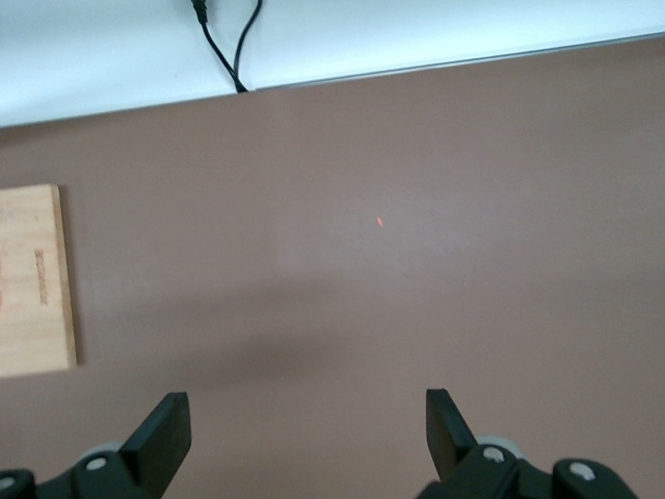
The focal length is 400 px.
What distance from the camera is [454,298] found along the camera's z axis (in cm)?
51.6

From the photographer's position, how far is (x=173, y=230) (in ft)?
1.711

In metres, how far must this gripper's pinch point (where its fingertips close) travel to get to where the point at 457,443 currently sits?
0.068

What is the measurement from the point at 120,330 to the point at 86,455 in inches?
18.37

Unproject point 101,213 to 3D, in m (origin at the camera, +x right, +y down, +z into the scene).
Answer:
(-0.306, -0.049, 0.523)

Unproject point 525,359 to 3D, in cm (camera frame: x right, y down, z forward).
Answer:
(24.4, 13.9, 51.3)

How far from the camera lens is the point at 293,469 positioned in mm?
510

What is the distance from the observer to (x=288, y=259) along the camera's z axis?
519mm

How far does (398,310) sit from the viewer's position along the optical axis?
0.516 meters

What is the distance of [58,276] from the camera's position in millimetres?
506

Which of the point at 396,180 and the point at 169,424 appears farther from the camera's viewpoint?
the point at 396,180

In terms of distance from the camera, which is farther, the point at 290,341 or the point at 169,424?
the point at 290,341

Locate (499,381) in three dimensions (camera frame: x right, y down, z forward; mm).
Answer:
(210, 166, 512)

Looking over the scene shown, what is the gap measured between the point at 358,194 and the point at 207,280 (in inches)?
8.85

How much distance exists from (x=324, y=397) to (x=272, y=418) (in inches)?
2.82

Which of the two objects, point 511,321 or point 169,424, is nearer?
point 169,424

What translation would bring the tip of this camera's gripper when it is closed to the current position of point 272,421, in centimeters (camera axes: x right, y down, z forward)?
(-6.9, 15.8, 34.8)

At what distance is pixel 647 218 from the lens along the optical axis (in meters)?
0.518

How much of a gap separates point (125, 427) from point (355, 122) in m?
0.495

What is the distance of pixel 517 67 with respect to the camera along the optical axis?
525mm

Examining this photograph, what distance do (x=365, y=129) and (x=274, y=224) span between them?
170 millimetres

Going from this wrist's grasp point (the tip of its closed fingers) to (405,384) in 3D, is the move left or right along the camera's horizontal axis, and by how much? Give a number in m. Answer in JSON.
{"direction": "right", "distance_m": 0.101}

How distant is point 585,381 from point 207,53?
0.650m

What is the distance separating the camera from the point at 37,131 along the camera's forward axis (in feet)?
1.733

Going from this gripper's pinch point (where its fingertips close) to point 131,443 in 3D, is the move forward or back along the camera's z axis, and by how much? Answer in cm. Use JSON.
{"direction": "back", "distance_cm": 4.9}
